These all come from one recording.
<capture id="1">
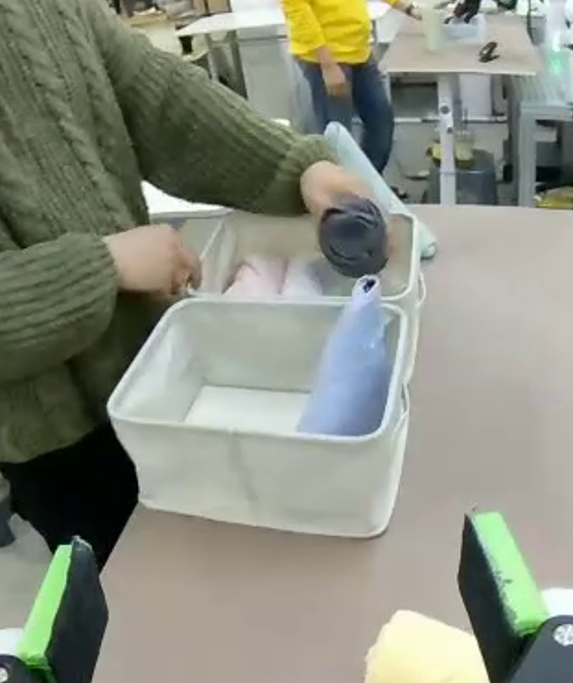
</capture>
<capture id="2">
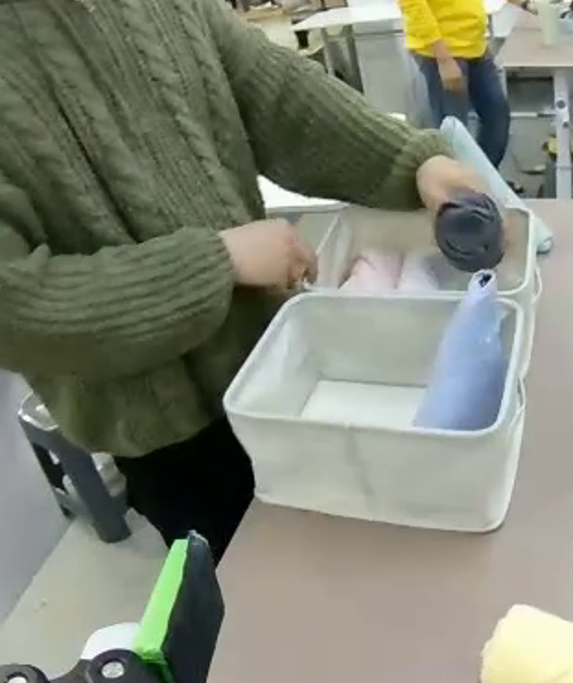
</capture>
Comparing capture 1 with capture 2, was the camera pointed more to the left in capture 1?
No.
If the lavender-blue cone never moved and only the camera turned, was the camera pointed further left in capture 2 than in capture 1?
Yes.
